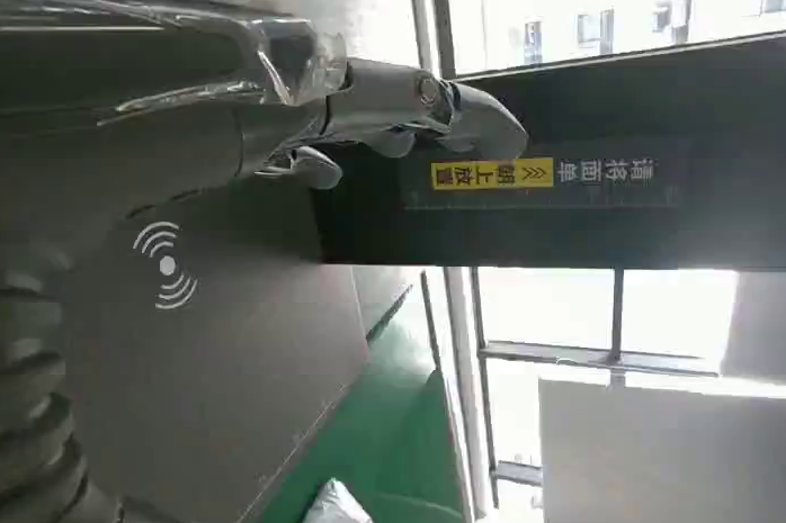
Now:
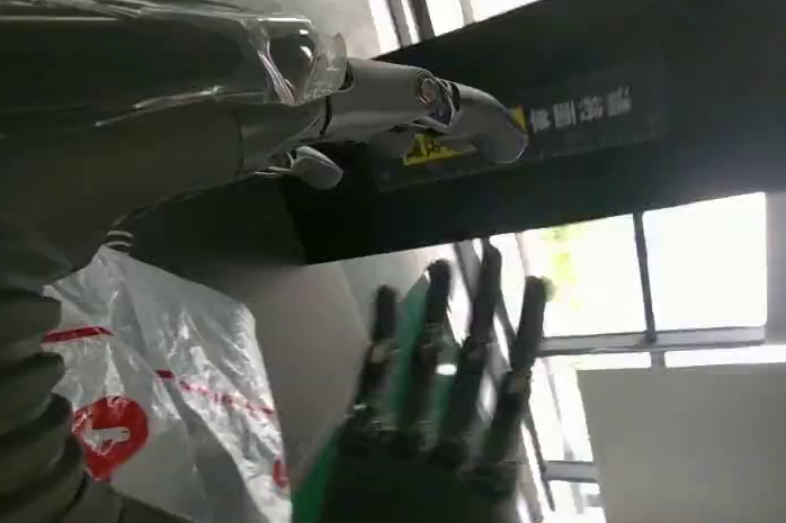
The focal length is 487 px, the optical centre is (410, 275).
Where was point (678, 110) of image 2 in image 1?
[694, 186]
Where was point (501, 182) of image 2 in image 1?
[521, 220]
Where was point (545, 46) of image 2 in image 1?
[585, 107]
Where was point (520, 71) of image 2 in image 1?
[557, 124]
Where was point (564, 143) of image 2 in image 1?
[587, 195]
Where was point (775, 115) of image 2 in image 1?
[777, 207]
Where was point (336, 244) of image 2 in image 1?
[351, 249]
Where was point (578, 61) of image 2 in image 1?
[612, 125]
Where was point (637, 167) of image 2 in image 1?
[649, 229]
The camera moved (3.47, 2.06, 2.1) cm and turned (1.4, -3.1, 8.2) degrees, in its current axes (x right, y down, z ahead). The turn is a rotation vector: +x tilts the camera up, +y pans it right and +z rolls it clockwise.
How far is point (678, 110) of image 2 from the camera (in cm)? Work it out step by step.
In image 1: (694, 186)
Lens distortion: small
Corrected for the turn = (694, 186) rotated by (-1.4, 3.1, -8.2) degrees = (713, 153)
Disparity in y = 153 - 110 = 43 px
Pixels from centre = 153 - 275 = -122 px
Depth = (focal length × move down - pixels from centre × move ahead) / disparity = (487 × 2.06 - (-122) × 2.1) / 43 = (1003.22 - (-256.2)) / 43 = 1259.42 / 43 = 29.3 cm
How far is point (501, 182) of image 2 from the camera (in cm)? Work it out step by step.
In image 1: (521, 220)
Lens distortion: small
Corrected for the turn = (521, 220) rotated by (-1.4, 3.1, -8.2) degrees = (540, 214)
Disparity in x = 540 - 501 = 39 px
Pixels from centre = 540 - 410 = 130 px
Depth = (focal length × move right - pixels from centre × move ahead) / disparity = (487 × 3.47 - 130 × 2.1) / 39 = (1689.89 - 273) / 39 = 1416.89 / 39 = 36.3 cm
